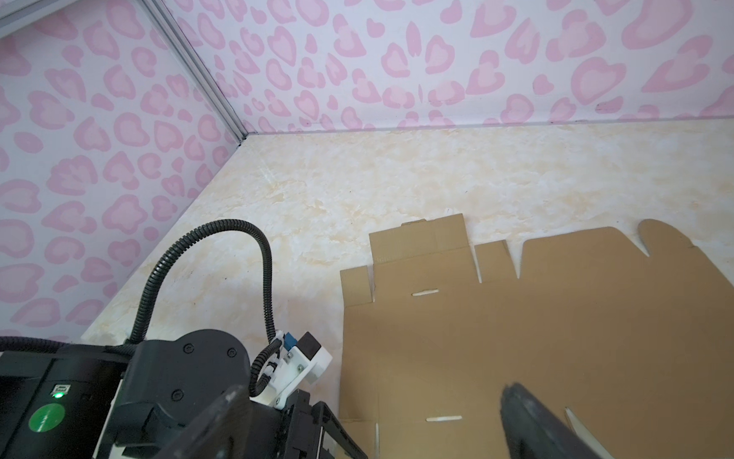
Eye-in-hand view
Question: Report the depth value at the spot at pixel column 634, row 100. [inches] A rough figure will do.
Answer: 19in

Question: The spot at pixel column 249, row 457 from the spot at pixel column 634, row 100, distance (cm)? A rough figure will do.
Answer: 71cm

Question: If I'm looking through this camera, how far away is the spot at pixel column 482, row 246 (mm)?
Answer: 415mm

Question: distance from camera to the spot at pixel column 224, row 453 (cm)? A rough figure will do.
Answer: 8cm

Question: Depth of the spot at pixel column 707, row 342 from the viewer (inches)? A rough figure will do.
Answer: 11in

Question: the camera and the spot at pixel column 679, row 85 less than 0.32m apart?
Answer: no

